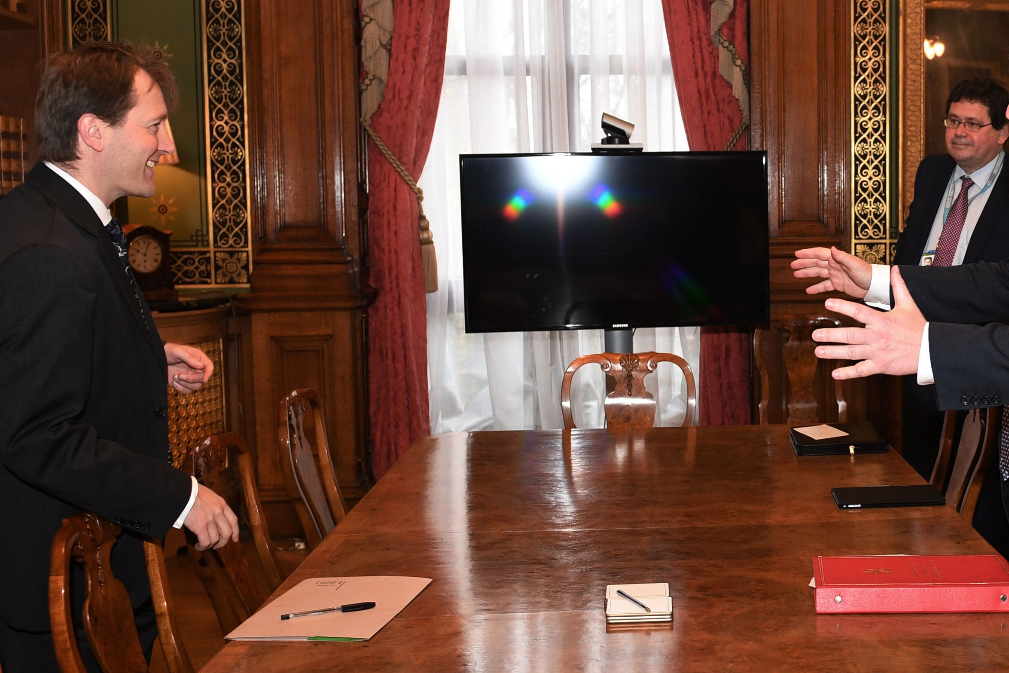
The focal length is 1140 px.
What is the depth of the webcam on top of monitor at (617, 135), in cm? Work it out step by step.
Edges: (591, 145), (642, 145)
True span ≈ 20.7 cm
Apparent span = 642 − 591 = 51 px
Distance = focal length × true span / apparent span = 1140 × 20.7 / 51 = 462.7 cm
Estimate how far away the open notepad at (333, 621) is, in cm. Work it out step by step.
Edges: (226, 635), (431, 581)
True span ≈ 33.2 cm
Apparent span = √((431 − 226)² + (635 − 581)²) = 212 px
Distance = focal length × true span / apparent span = 1140 × 33.2 / 212 = 178.5 cm
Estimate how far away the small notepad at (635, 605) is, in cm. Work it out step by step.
Edges: (606, 604), (671, 602)
True span ≈ 9.9 cm
Apparent span = √((671 − 606)² + (604 − 602)²) = 65 px
Distance = focal length × true span / apparent span = 1140 × 9.9 / 65 = 173.6 cm
